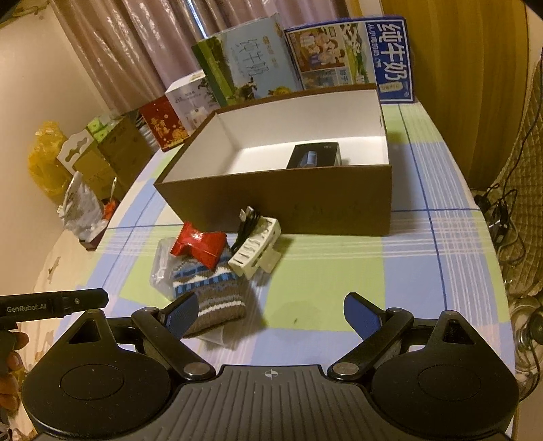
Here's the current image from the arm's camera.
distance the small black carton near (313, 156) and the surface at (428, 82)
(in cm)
50 centimetres
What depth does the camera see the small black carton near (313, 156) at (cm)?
40 centimetres
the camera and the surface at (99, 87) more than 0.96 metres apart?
yes
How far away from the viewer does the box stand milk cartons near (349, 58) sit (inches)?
18 inches
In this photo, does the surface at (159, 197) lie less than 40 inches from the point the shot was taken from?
yes
